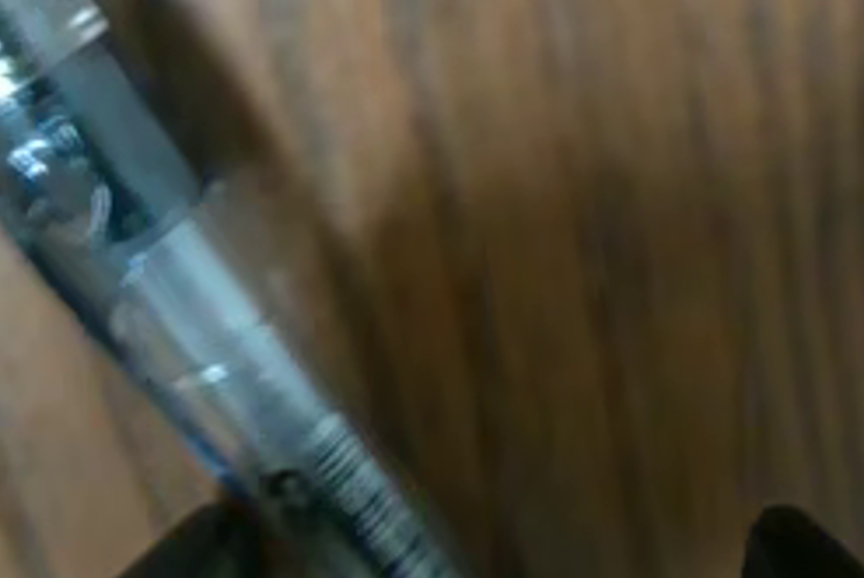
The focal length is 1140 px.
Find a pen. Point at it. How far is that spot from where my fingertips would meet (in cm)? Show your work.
Where the fingertips would meet: pixel (479, 565), depth ≈ 9.5 cm
Pen: pixel (113, 211), depth ≈ 7.9 cm
Forward = object depth - fingertip depth = 7.9 - 9.5 = -1.6 cm
Right of the fingertips ≈ -2.5 cm
Down from the fingertips ≈ -3.0 cm
Distance = √(forward² + right² + down²) = √((-1.6)² + (-2.5)² + (-3.0)²) = 4.2 cm
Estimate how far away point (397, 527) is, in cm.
9.2
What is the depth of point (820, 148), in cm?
8.8
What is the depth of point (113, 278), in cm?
8.1
